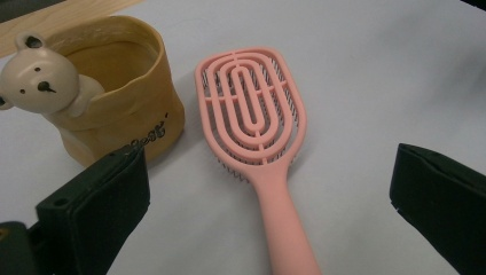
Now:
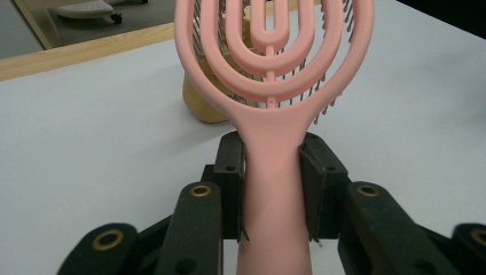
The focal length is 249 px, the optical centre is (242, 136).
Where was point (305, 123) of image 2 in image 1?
moved
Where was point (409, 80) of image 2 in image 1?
[363, 59]
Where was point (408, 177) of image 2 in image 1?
[375, 202]
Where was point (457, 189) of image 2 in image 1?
hidden
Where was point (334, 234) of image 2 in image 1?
on the gripper
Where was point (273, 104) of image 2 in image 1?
moved
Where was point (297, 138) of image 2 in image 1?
moved
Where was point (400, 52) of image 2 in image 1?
[349, 18]
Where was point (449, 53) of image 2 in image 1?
[401, 13]
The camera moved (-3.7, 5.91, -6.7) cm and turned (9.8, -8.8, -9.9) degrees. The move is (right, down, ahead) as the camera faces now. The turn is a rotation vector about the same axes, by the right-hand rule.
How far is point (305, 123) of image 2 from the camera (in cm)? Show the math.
Match in image 1: it moved, so can't triangulate
Depth by eye ~ 8.1 cm
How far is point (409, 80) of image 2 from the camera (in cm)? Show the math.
Match in image 1: (363, 59)
Lens distortion: small
Corrected for the turn = (363, 59) rotated by (-9.8, 8.8, 9.9) degrees = (418, 125)
Disparity in y = 125 - 80 = 45 px
Pixels from centre = 125 - 136 = -11 px
Depth = (focal length * move down - pixels from centre * move ahead) / disparity = (249 * 5.91 - (-11) * (-6.7)) / 45 = (1471.59 - 73.7) / 45 = 1397.89 / 45 = 31.1 cm
